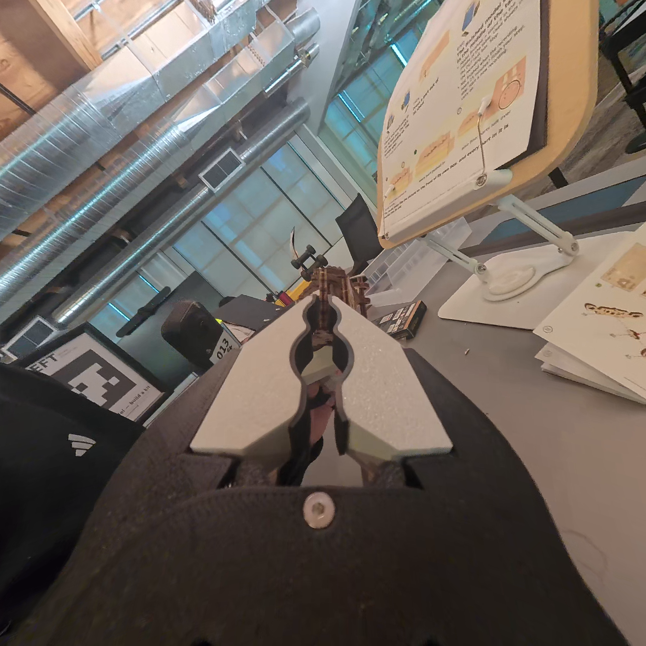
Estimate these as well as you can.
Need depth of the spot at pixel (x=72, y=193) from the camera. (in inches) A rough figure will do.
111 inches.
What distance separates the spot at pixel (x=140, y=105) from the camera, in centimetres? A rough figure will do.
234 centimetres.
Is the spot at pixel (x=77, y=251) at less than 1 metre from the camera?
No.
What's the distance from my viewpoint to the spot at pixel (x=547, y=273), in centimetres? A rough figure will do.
37 centimetres.
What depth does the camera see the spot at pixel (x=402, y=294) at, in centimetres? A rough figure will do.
64 centimetres.
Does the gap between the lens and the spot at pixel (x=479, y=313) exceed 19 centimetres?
Yes.
